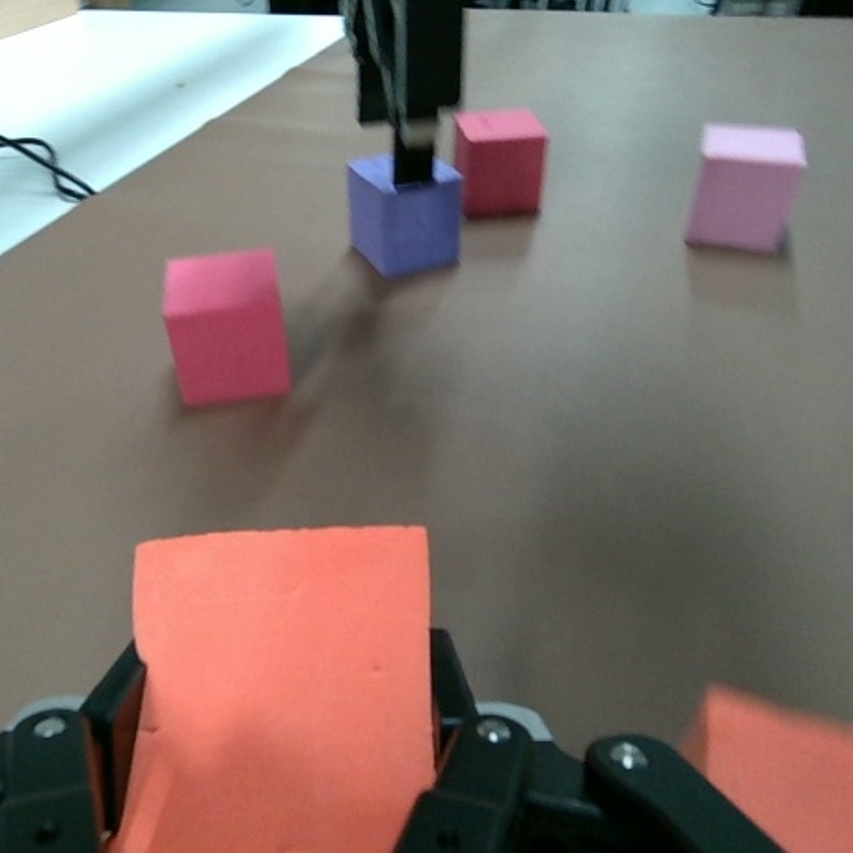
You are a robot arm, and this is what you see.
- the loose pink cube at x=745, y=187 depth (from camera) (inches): 18.5
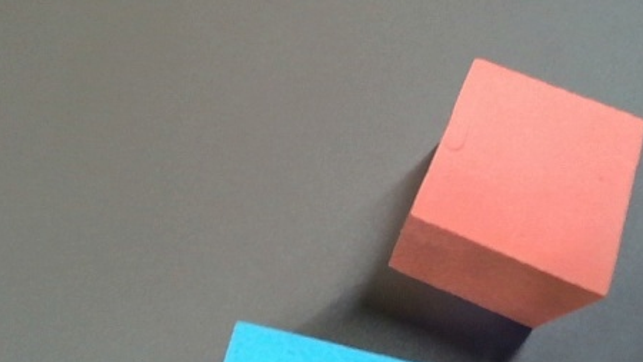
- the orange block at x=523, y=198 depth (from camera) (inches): 6.5
